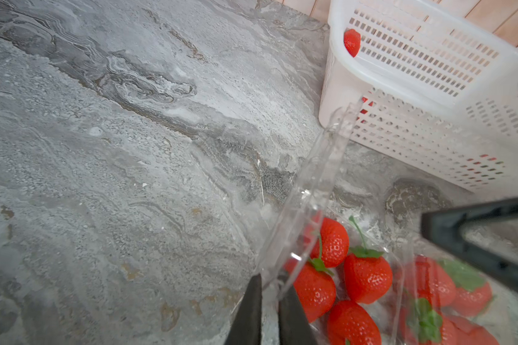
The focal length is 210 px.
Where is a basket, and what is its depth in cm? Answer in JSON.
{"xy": [433, 75], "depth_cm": 35.2}
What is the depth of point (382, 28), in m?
0.309
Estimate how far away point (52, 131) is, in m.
0.183
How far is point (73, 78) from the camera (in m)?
0.213
